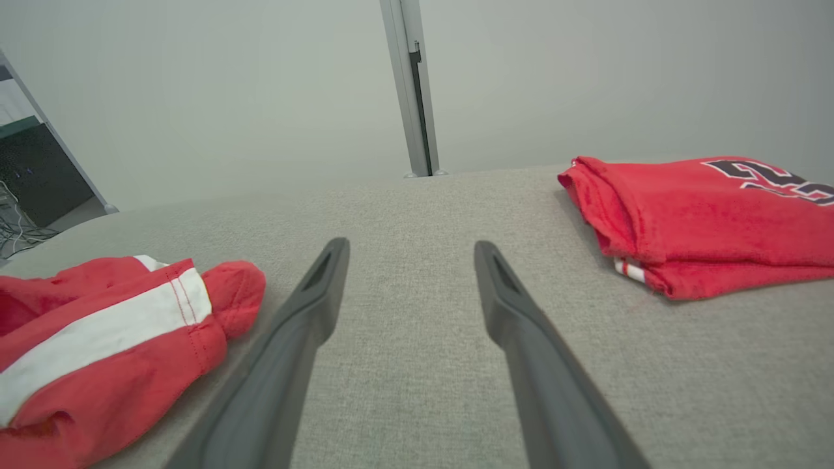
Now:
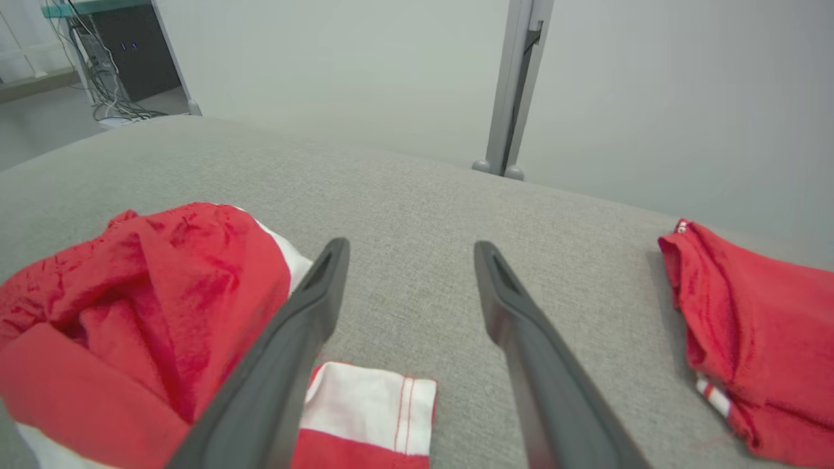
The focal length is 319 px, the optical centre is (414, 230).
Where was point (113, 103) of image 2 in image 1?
[19, 235]
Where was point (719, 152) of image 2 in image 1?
[594, 106]
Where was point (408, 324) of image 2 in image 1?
[374, 307]
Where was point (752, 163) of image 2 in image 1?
[622, 106]
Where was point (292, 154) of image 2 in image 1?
[228, 213]
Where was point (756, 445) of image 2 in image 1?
[671, 292]
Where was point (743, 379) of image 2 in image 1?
[643, 247]
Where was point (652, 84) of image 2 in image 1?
[523, 68]
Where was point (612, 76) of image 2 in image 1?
[490, 71]
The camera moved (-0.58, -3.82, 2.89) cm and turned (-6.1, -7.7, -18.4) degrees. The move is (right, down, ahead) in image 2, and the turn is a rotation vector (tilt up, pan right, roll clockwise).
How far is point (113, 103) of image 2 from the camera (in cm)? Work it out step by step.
In image 1: (19, 235)
Lens distortion: too large to triangulate
Depth by eye ≈ 159.4 cm
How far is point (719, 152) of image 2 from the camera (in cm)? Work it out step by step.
In image 1: (594, 106)
Lens distortion: too large to triangulate
Depth by eye ≈ 50.1 cm
